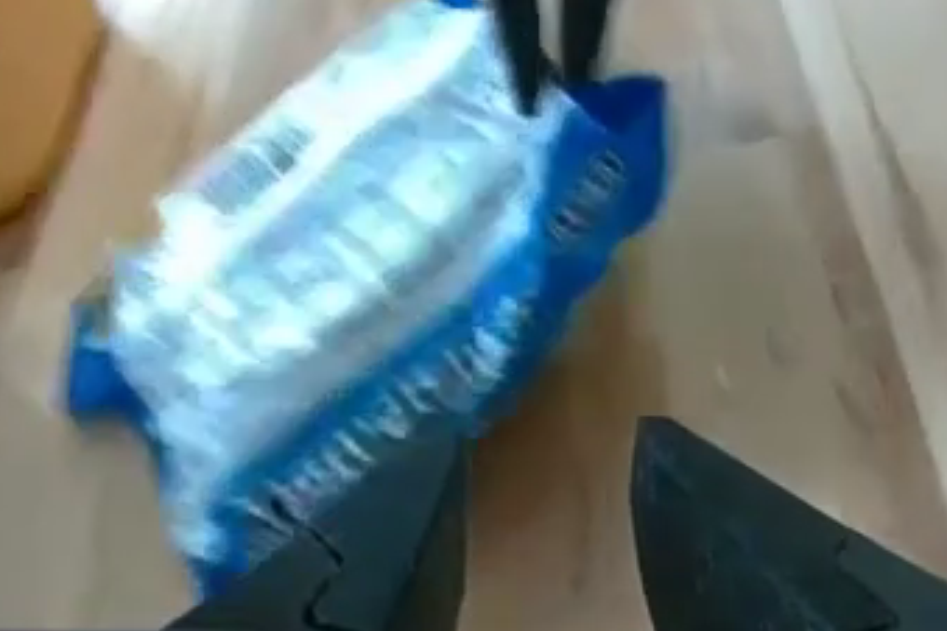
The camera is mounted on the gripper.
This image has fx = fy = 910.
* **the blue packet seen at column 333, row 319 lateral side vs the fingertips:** left
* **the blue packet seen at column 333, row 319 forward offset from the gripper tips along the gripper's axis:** 5.5 cm
